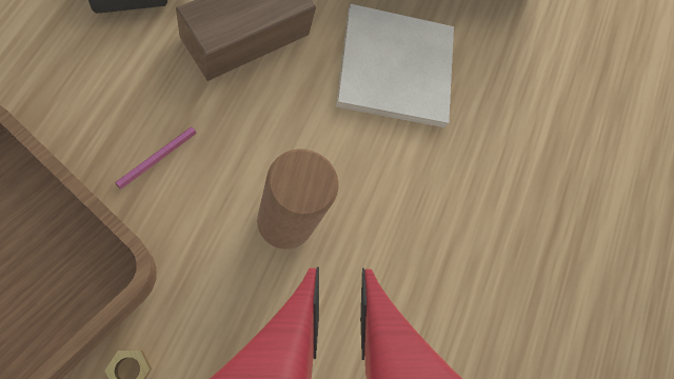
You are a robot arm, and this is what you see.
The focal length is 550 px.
**Question:** Depth comparison between the cylinder located at (296, 197) and the tile located at (396, 66): which is farther?
**Answer:** My answer is the tile.

**Question:** What is the distance between the cylinder located at (296, 197) and the block located at (240, 30), measured point to point? Roughly is fine.
**Answer:** Approximately 0.11 meters.

**Question:** What's the depth to the nut located at (124, 355)? Roughly is fine.
**Answer:** Maybe 0.24 meters.

**Question:** Which is at a greater distance from the camera, the block located at (240, 30) or pixel (621, 198)?
**Answer:** Pixel (621, 198) is further.

**Question:** So which is further, pixel (191, 294) or pixel (650, 263)?
**Answer:** Pixel (650, 263), by depth.

**Question:** depth from camera for pixel (563, 144)
Roughly is fine.
**Answer:** Approximately 0.32 meters.

**Question:** Range to pixel (547, 105)? Roughly is fine.
**Answer:** Its depth is about 0.33 meters.

**Question:** Depth of pixel (87, 55) from the viewer? Roughly is fine.
**Answer:** It's 0.28 meters away.

